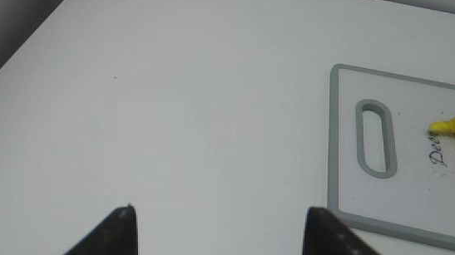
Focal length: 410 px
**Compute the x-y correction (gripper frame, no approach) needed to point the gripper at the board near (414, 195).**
Go 19.4 centimeters right and 12.9 centimeters down.

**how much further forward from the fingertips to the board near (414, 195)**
About 25.5 centimeters.

